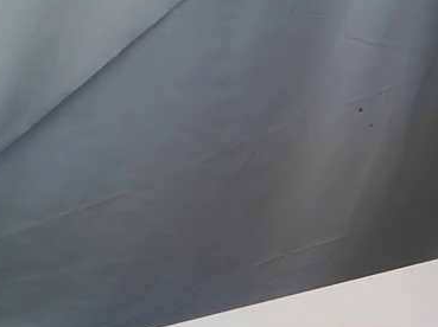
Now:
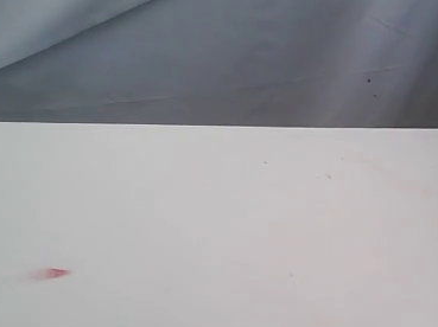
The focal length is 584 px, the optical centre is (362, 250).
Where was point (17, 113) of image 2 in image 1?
out of view
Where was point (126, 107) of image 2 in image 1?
[84, 214]
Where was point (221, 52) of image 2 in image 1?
[178, 125]
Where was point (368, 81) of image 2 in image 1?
[360, 110]
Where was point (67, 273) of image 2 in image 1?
out of view
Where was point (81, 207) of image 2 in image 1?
out of view
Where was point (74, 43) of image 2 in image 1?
out of view
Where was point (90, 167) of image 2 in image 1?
out of view
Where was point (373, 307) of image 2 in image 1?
out of view
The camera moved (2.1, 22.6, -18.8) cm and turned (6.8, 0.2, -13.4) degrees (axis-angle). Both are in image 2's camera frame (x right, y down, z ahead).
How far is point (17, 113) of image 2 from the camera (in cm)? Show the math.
In image 1: out of view, so can't triangulate
Depth by eye ≈ 112.8 cm
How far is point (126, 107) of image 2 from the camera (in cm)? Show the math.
In image 1: (84, 214)
Lens distortion: small
Corrected for the turn = (84, 214) rotated by (-6.8, -0.2, 13.4) degrees = (91, 219)
Disparity in y = 219 - 107 = 112 px
Pixels from centre = 219 - 250 = -31 px
Depth = (focal length × move down - pixels from centre × move ahead) / disparity = (584 × 22.6 - (-31) × (-18.8)) / 112 = (13198.4 - 582.8) / 112 = 12615.6 / 112 = 112.6 cm
